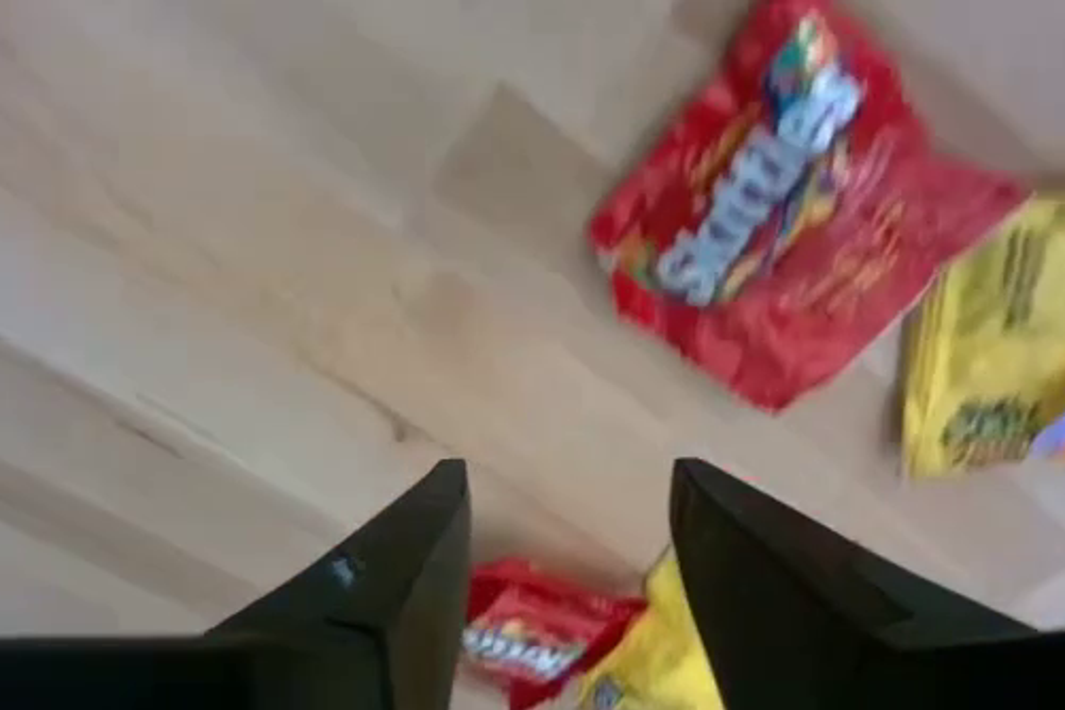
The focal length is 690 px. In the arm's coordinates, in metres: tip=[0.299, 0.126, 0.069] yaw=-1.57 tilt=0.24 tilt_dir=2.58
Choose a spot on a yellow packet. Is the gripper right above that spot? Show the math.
Yellow packet: at (1059, 339)
Going straight down, the gripper lands at: (607, 297)
Offset right in the picture ≈ 0.104 m
Offset up in the picture ≈ -0.001 m
Picture right, in the arm's axes = (cos(yaw), sin(yaw)) = (cos(-1.57), sin(-1.57)) = (0.001, -1.000)
Picture up, in the arm's axes = (-sin(yaw), cos(yaw)) = (1.000, 0.001)
Move = offset right * picture right + offset up * picture up = 0.104 * (0.001, -1.000) + (-0.001) * (1.000, 0.001) = (-0.001, -0.104) m
Goal = tip + move = (0.299, 0.126) + (-0.001, -0.104) = (0.298, 0.022) m
Distance to move = sqrt((-0.001)^2 + (-0.104)^2) = 0.104 m
Lined up (within 0.02 m)? 0.104 >= 0.02, so no
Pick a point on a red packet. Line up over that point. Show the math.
Red packet: at (781, 203)
Going straight down, the gripper lands at: (607, 297)
Offset right in the picture ≈ 0.036 m
Offset up in the picture ≈ 0.027 m
Picture right, in the arm's axes = (cos(yaw), sin(yaw)) = (cos(-1.57), sin(-1.57)) = (0.001, -1.000)
Picture up, in the arm's axes = (-sin(yaw), cos(yaw)) = (1.000, 0.001)
Move = offset right * picture right + offset up * picture up = 0.036 * (0.001, -1.000) + 0.027 * (1.000, 0.001) = (0.027, -0.036) m
Goal = tip + move = (0.299, 0.126) + (0.027, -0.036) = (0.326, 0.090) m
Distance to move = sqrt(0.027^2 + (-0.036)^2) = 0.045 m
Lined up to begin with (within 0.02 m)? 0.045 >= 0.02, so no
